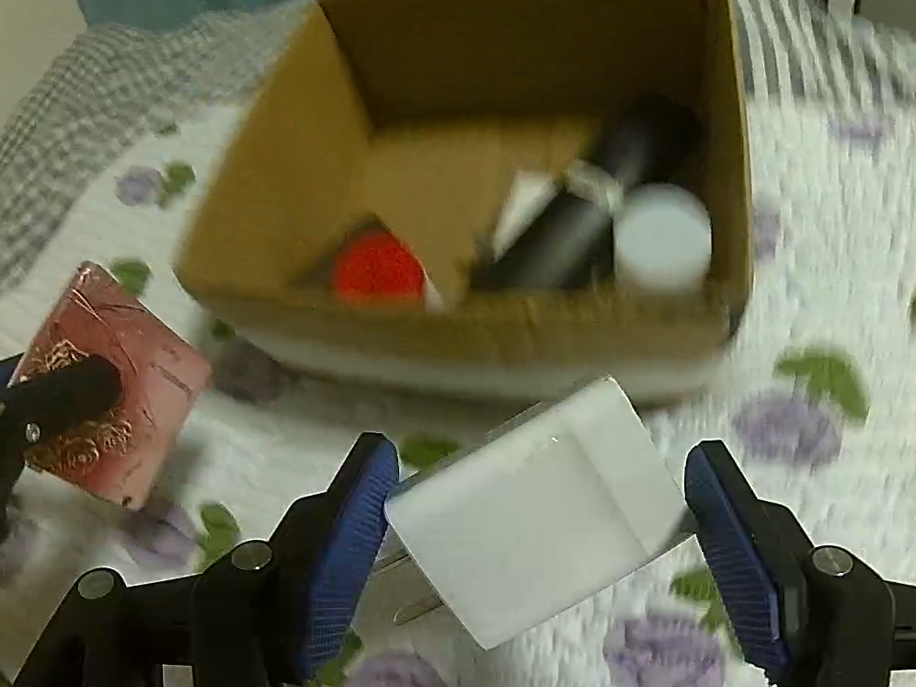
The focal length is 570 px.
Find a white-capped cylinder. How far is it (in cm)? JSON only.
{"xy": [664, 237], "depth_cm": 17.8}
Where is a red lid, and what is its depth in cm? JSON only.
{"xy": [379, 269], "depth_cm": 21.5}
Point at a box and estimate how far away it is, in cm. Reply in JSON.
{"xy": [508, 325], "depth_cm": 17.4}
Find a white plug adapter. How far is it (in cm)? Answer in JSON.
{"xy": [544, 509], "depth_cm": 10.0}
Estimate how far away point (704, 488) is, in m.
0.101
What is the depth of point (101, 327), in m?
0.140
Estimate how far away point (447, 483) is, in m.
0.100
